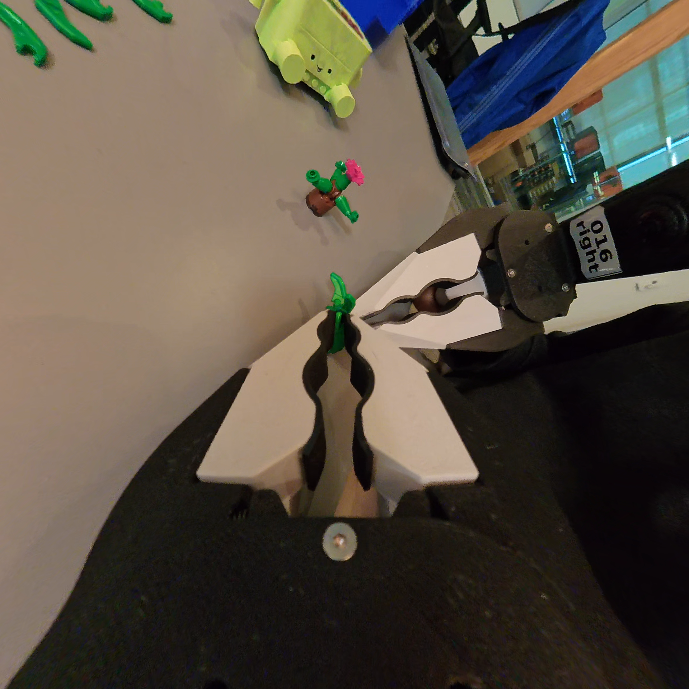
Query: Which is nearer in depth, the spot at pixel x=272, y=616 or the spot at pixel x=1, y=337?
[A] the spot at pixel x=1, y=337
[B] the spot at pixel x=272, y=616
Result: B
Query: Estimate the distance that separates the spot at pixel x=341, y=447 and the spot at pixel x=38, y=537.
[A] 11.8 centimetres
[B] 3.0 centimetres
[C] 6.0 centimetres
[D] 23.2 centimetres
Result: A
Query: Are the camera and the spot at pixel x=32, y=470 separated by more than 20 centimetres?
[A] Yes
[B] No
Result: B
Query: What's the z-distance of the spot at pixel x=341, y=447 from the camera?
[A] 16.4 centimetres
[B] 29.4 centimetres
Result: A
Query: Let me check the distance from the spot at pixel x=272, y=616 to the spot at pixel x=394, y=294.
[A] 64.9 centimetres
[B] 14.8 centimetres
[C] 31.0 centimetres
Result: B
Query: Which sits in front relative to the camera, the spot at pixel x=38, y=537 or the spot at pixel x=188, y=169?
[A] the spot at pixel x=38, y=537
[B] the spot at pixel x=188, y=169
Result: A
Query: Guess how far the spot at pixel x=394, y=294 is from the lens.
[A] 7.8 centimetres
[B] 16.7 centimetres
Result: B
